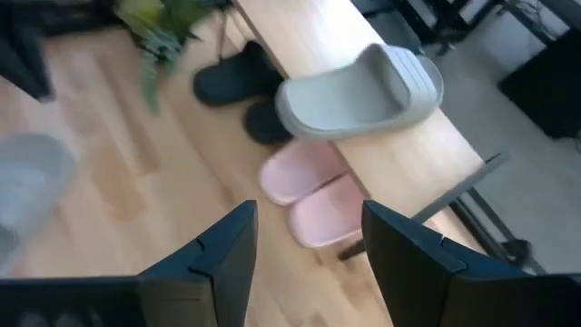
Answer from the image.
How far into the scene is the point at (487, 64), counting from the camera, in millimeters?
2495
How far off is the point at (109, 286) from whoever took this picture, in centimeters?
3.4
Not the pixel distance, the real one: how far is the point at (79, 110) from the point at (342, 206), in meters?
0.418
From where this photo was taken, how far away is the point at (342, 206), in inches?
18.2
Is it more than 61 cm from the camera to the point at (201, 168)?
no
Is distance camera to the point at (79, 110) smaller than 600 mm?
yes
